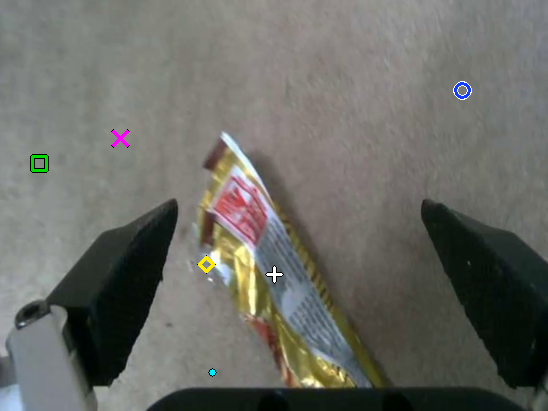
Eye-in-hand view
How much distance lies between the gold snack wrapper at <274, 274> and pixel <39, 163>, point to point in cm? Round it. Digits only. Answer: 21
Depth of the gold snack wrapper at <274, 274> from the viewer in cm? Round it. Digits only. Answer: 18
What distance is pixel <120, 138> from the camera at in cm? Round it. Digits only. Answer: 22
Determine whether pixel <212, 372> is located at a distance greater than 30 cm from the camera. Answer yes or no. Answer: no
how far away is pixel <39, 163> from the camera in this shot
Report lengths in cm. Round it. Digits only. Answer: 23
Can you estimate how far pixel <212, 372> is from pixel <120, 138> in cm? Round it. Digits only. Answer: 15
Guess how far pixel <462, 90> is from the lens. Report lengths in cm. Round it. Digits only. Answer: 19
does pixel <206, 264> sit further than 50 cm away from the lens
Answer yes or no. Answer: no
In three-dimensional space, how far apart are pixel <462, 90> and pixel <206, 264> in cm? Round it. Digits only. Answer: 20
